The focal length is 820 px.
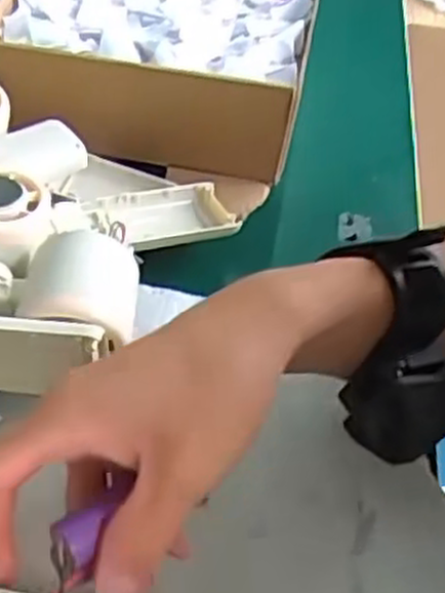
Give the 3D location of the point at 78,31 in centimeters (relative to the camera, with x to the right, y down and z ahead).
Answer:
(-9.2, -16.8, 51.0)

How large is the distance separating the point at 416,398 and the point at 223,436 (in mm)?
95

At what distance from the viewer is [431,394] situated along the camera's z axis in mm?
350

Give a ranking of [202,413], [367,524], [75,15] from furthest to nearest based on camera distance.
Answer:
[75,15] > [367,524] > [202,413]

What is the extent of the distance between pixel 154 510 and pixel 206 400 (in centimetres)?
4.2

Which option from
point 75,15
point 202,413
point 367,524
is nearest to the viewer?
point 202,413

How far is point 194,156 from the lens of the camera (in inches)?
20.57

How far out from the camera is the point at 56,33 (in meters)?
0.51

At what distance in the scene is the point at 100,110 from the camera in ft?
1.66

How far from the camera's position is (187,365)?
0.29 meters

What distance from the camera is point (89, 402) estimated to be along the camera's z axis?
28.5 centimetres

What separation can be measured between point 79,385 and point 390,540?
16.0cm

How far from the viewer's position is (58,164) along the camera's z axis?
1.551ft

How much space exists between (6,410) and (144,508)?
12.0cm

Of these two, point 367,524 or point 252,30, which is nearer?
point 367,524

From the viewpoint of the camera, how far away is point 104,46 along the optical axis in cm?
50.3

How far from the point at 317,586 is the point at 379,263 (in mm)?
135

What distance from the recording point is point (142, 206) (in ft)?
1.55

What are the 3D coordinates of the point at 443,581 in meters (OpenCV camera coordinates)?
(0.088, 0.115, 0.349)

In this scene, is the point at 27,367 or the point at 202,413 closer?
the point at 202,413

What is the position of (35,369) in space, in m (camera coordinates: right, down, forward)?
(-0.088, 0.034, 0.375)

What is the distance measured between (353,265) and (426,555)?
12.6 centimetres

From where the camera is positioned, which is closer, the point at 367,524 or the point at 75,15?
the point at 367,524
